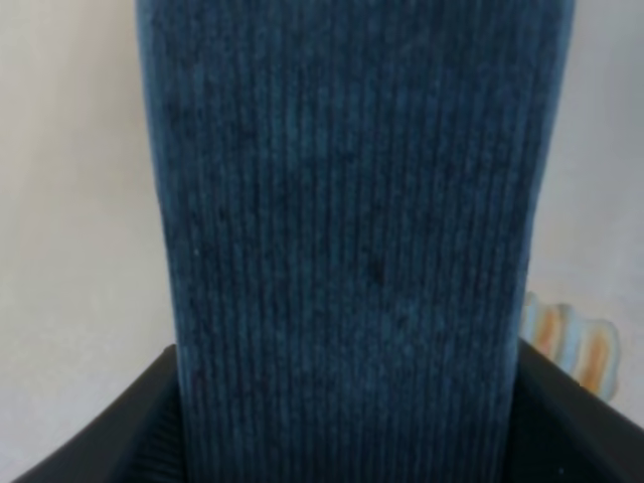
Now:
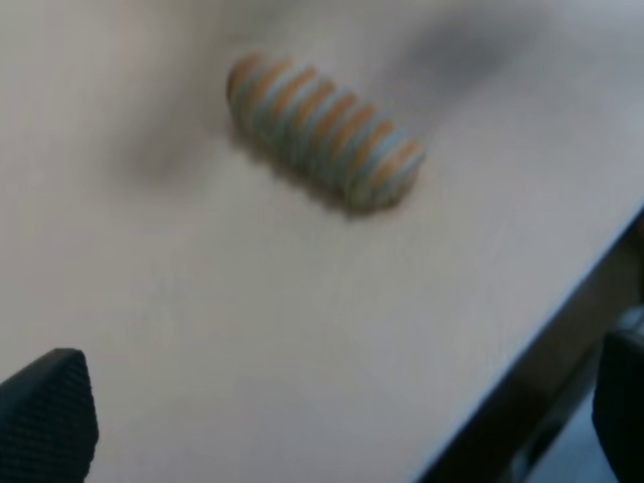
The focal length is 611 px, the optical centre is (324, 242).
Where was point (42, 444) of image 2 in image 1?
on the gripper
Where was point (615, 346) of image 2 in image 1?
on the gripper
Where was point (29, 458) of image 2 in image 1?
on the gripper
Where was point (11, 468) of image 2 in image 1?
on the gripper
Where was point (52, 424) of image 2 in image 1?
on the gripper
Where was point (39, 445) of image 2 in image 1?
on the gripper
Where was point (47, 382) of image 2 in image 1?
on the gripper
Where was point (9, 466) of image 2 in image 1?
on the gripper
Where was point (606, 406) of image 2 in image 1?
on the gripper
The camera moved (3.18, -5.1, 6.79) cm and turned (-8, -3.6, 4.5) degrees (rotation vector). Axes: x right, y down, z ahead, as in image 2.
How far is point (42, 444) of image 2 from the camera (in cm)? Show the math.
In image 1: it moves with the camera, so can't triangulate
Estimated depth ≈ 10.2 cm
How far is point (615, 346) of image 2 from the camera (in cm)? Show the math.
In image 1: it moves with the camera, so can't triangulate
Estimated depth ≈ 11.3 cm
